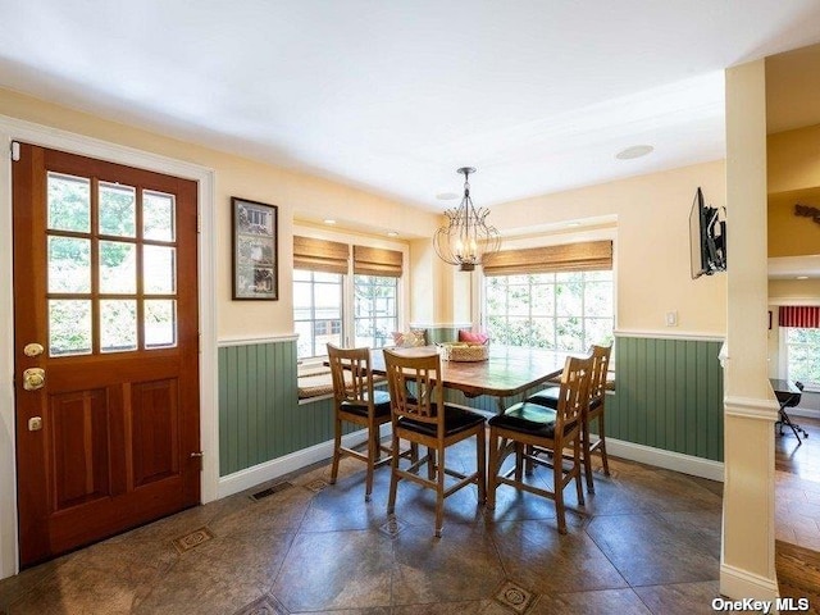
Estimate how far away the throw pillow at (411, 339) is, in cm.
407.0
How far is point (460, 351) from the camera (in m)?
3.027
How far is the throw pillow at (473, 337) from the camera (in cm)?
428.9
